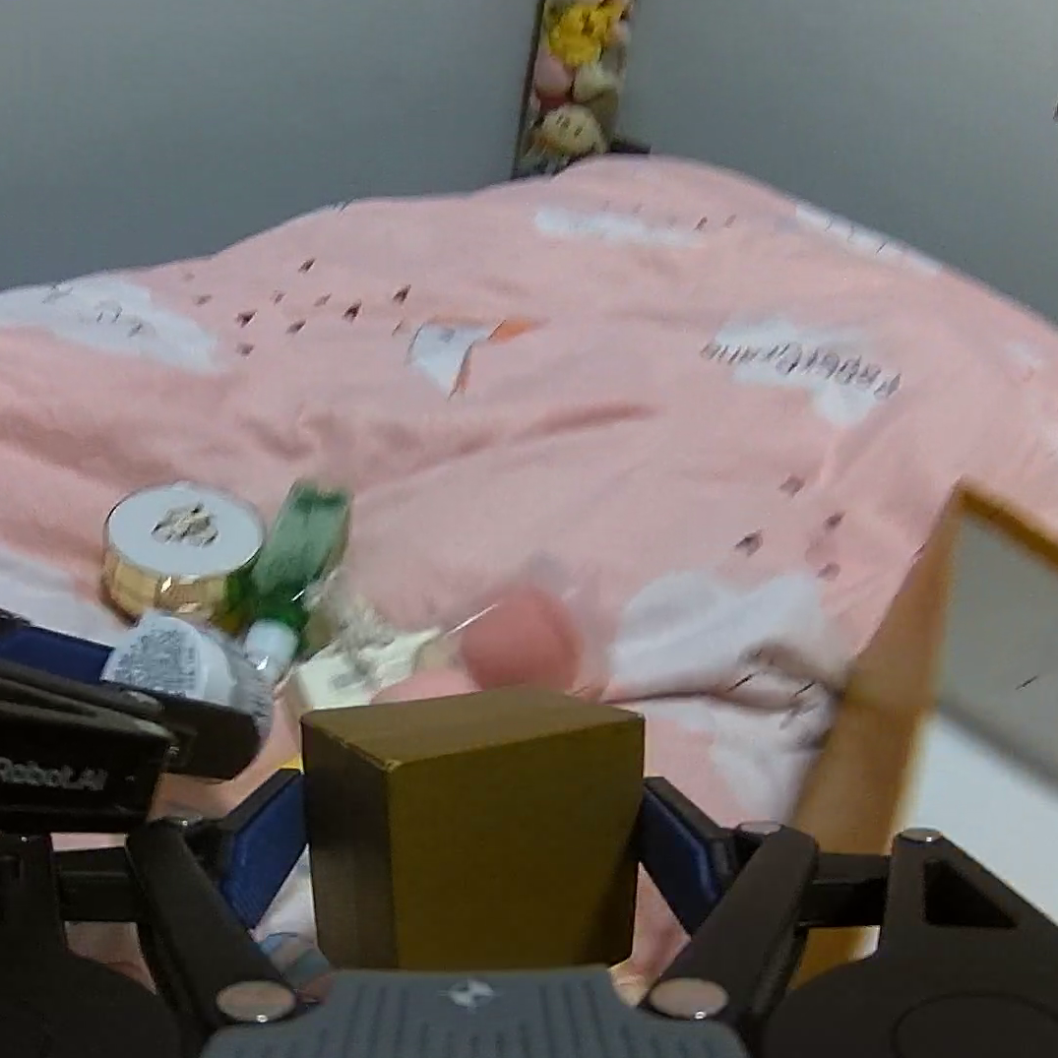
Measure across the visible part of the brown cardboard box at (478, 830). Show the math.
Real size ≈ 5.9 cm
Endpoints: (307, 836), (634, 826)
Size in pixels = √((634 − 307)² + (836 − 826)²) = 327 px
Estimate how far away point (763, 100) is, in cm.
153.2
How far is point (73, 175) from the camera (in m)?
0.990
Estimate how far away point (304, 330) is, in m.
0.514
